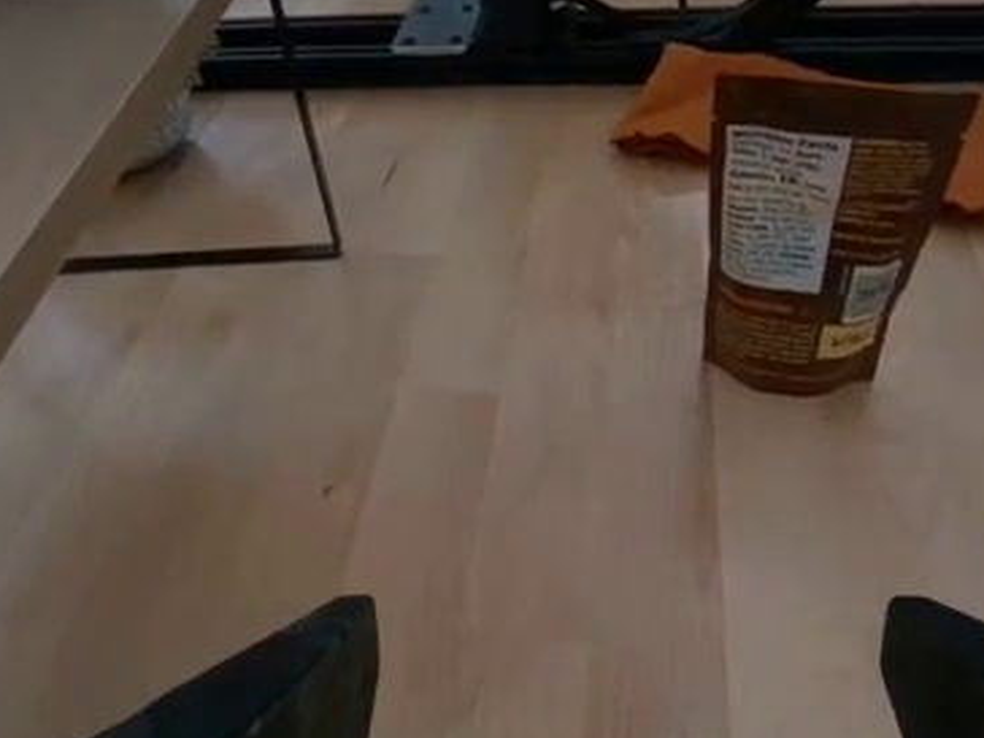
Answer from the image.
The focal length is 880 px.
(1) Is the brown pouch small enough across to fit a 9.9 cm opening?
A: No
B: Yes
Solution: B
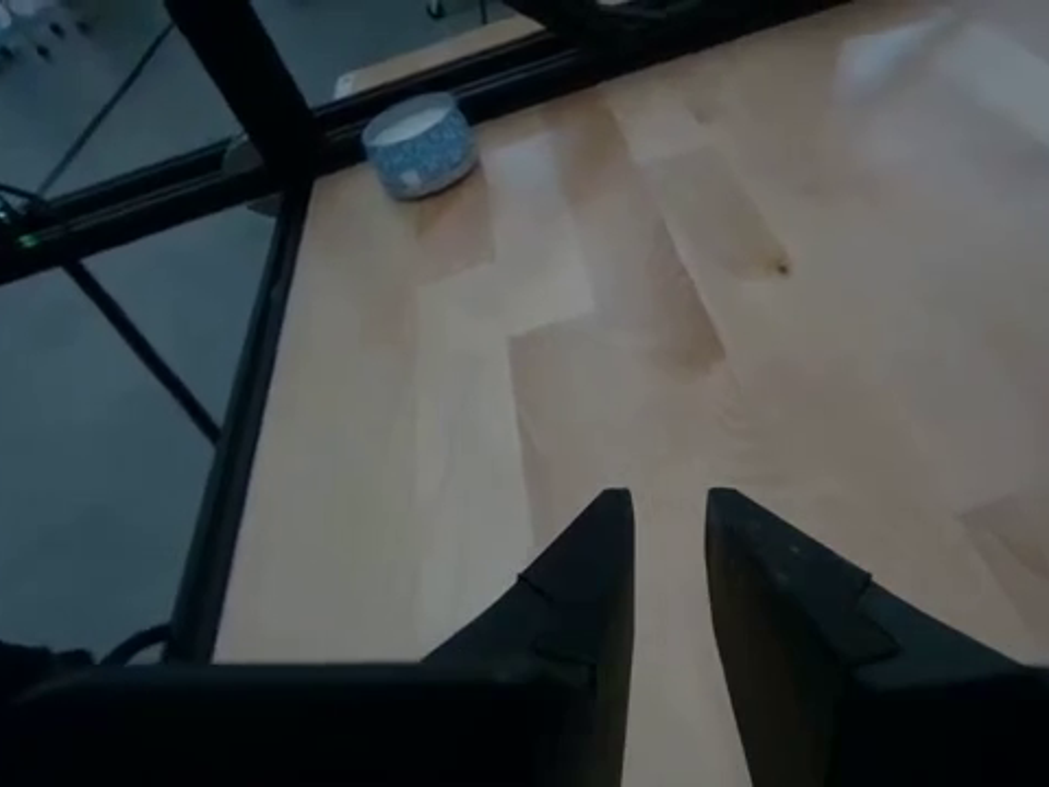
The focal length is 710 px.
(2) Is the white tin small enough across to fit a 3 cm opening?
A: No
B: Yes
Solution: A
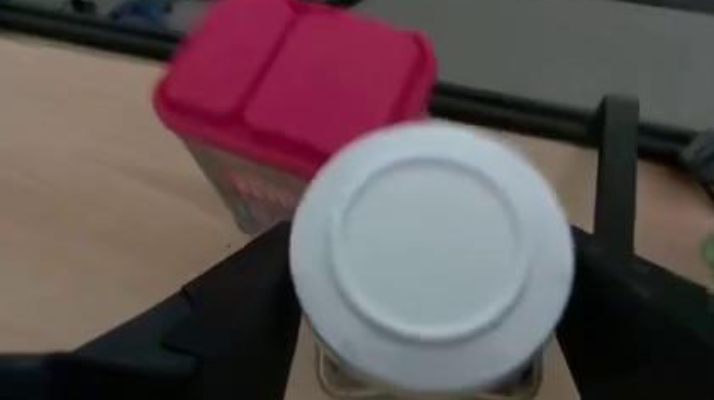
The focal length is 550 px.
(3) Is the white-lidded jar small enough across to fit a 1.8 cm opening?
A: No
B: Yes
Solution: A
